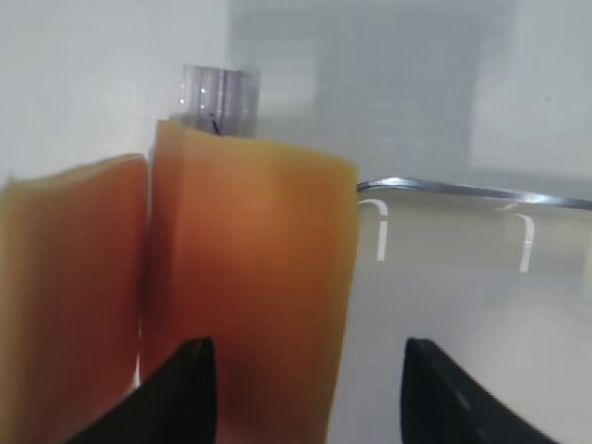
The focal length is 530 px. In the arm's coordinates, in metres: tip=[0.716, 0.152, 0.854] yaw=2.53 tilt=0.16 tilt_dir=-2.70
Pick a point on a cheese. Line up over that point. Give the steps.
Cheese: at (245, 316)
Spot straight below the gripper: (310, 359)
Offset right in the picture: about -0.014 m
Offset up in the picture: about 0.012 m
Picture right, in the arm's axes = (cos(yaw), sin(yaw)) = (cos(2.53), sin(2.53)) = (-0.819, 0.574)
Picture up, in the arm's axes = (-sin(yaw), cos(yaw)) = (-0.574, -0.819)
Move = offset right * picture right + offset up * picture up = -0.014 * (-0.819, 0.574) + 0.012 * (-0.574, -0.819) = (0.005, -0.018) m
Goal = tip + move = (0.716, 0.152) + (0.005, -0.018) = (0.721, 0.134) m
Distance to move = sqrt(0.005^2 + (-0.018)^2) = 0.019 m
Lined up already (within 0.02 m)? 0.019 < 0.02, so yes
